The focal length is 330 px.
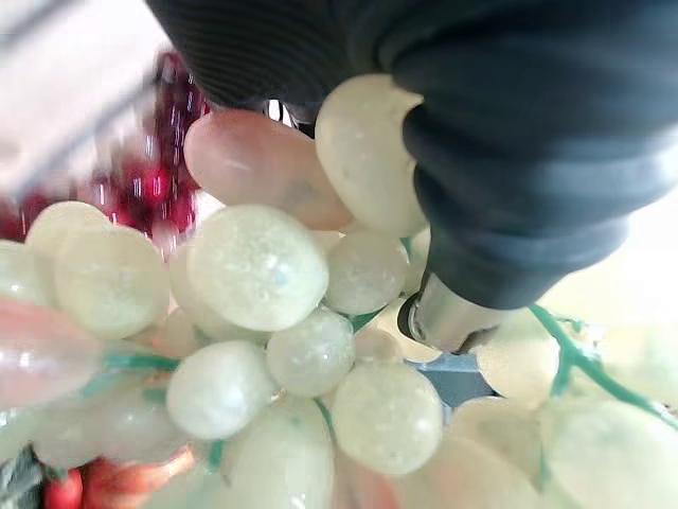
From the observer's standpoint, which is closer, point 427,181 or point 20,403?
point 427,181

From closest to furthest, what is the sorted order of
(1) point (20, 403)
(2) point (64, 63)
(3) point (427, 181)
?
(3) point (427, 181)
(1) point (20, 403)
(2) point (64, 63)

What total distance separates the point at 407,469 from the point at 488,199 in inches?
2.38

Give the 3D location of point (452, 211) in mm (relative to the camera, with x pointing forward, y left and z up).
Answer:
(60, -19, 12)

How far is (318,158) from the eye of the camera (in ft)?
0.25

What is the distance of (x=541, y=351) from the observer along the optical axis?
0.272 feet

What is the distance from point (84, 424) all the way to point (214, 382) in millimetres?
39

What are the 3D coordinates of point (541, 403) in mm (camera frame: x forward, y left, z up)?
(83, -49, -32)

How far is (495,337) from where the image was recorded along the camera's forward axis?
8.5 cm

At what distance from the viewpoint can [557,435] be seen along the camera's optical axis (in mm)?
77

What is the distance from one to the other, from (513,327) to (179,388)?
0.279 feet

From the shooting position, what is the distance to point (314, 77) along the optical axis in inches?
2.62

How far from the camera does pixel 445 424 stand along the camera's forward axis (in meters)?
0.09

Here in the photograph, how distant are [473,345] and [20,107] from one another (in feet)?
1.10

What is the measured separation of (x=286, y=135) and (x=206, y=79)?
20 millimetres

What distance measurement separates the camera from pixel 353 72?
6.3 centimetres

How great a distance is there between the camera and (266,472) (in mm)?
76

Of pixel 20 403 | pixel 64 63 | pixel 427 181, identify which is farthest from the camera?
pixel 64 63

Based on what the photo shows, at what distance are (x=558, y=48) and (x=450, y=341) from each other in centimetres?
6.4

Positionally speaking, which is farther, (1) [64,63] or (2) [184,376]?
(1) [64,63]

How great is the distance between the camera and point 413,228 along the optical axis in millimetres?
75

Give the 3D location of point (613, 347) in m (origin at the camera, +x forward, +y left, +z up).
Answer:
(0.081, -0.065, -0.017)
